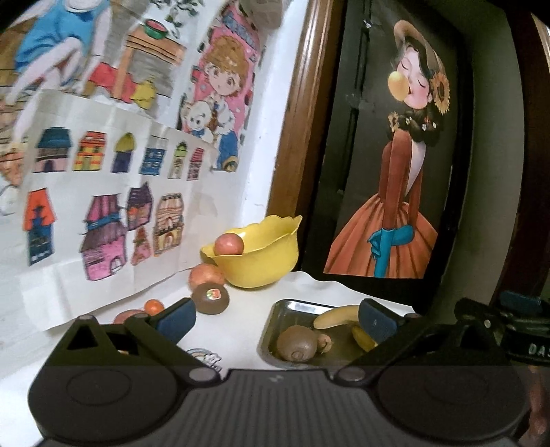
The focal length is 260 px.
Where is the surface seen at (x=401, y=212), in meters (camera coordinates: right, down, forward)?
(0.532, -0.115, 0.995)

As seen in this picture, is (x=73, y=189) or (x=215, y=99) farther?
(x=215, y=99)

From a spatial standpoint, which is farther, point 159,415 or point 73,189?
point 73,189

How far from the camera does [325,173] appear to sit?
869 millimetres

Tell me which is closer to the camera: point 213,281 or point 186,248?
point 213,281

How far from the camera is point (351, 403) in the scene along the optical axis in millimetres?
47

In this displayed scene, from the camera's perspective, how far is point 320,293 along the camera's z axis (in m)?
0.589

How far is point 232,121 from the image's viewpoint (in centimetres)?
52.4

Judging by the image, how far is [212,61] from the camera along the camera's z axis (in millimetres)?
381

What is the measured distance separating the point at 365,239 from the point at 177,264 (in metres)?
0.755

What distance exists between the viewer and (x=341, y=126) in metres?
0.835

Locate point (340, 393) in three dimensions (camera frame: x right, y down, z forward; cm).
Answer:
(1.5, 3.7, 5.1)

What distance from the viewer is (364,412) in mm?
44

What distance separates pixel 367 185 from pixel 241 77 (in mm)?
630

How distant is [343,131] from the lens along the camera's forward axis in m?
0.841

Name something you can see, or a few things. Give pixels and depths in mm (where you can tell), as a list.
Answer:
- kiwi [297, 342]: 321 mm
- small orange fruit [154, 306]
- pink-red apple [229, 244]: 537 mm
- sticker [211, 295]: 399 mm
- steel tray [290, 309]: 484 mm
- small brown fruit [323, 342]: 359 mm

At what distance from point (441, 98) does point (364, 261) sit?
35.23 inches

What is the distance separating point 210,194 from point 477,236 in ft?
4.588
